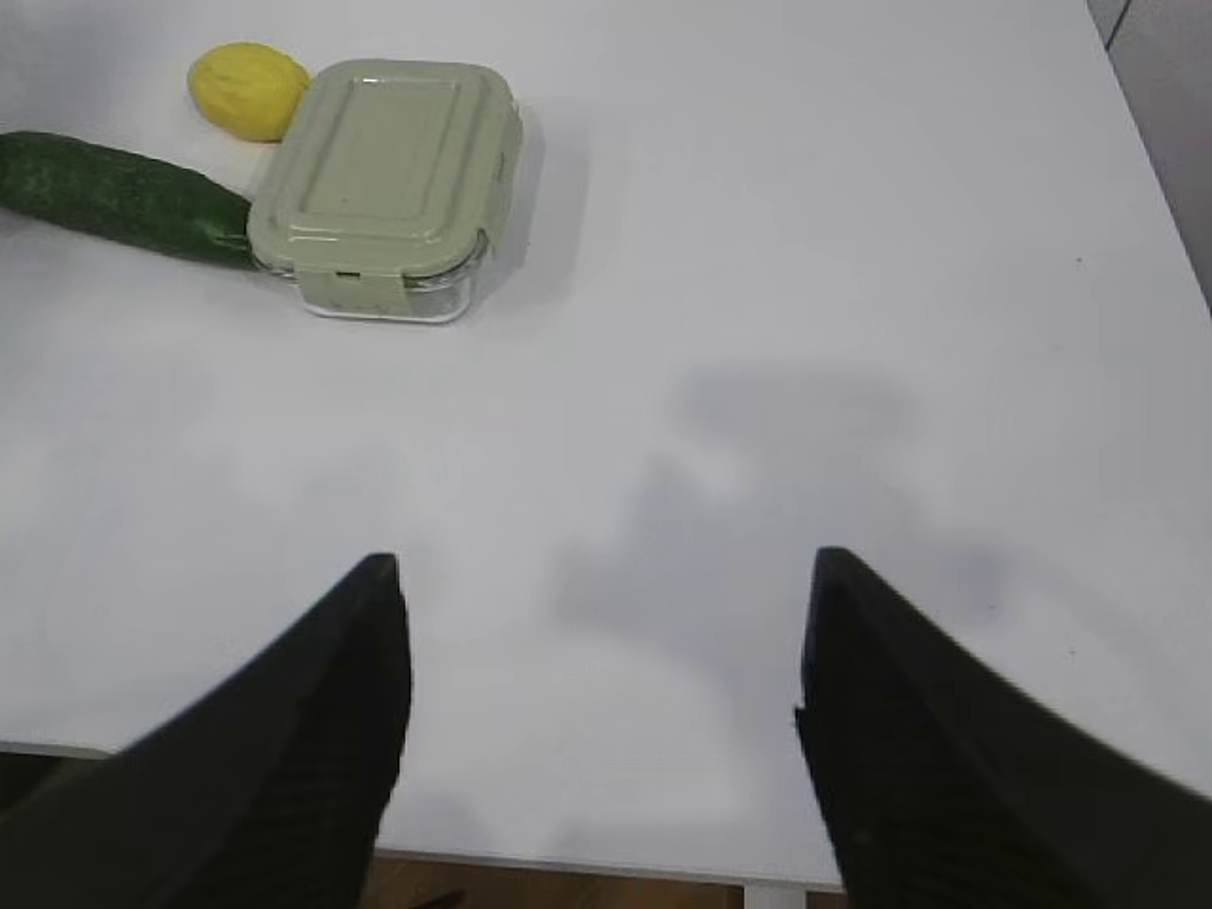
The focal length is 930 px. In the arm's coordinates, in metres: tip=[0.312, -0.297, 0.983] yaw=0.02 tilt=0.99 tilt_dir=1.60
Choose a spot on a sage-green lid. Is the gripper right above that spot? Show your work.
Sage-green lid: pixel (389, 178)
Where the gripper would land: (597, 856)
Error right in the picture ≈ -0.089 m
Error up in the picture ≈ 0.267 m
Picture right, in the arm's axes = (cos(yaw), sin(yaw)) = (cos(0.02), sin(0.02)) = (1.000, 0.020)
Picture up, in the arm's axes = (-sin(yaw), cos(yaw)) = (-0.020, 1.000)
Move = error right × picture right + error up × picture up = -0.089 × (1.000, 0.020) + 0.267 × (-0.020, 1.000) = (-0.094, 0.265) m
Target = tip + move = (0.312, -0.297) + (-0.094, 0.265) = (0.218, -0.032) m
Length of the move = √((-0.094)² + 0.265²) = 0.281 m
Lined up (within 0.02 m)? 0.281 ≥ 0.02, so no
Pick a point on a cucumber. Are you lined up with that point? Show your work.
Cucumber: pixel (110, 194)
Where the gripper would land: (597, 856)
Error right in the picture ≈ -0.226 m
Error up in the picture ≈ 0.286 m
Picture right, in the arm's axes = (cos(yaw), sin(yaw)) = (cos(0.02), sin(0.02)) = (1.000, 0.020)
Picture up, in the arm's axes = (-sin(yaw), cos(yaw)) = (-0.020, 1.000)
Move = error right × picture right + error up × picture up = -0.226 × (1.000, 0.020) + 0.286 × (-0.020, 1.000) = (-0.232, 0.281) m
Target = tip + move = (0.312, -0.297) + (-0.232, 0.281) = (0.080, -0.016) m
Length of the move = √((-0.232)² + 0.281²) = 0.364 m
Lined up (within 0.02 m)? 0.364 ≥ 0.02, so no
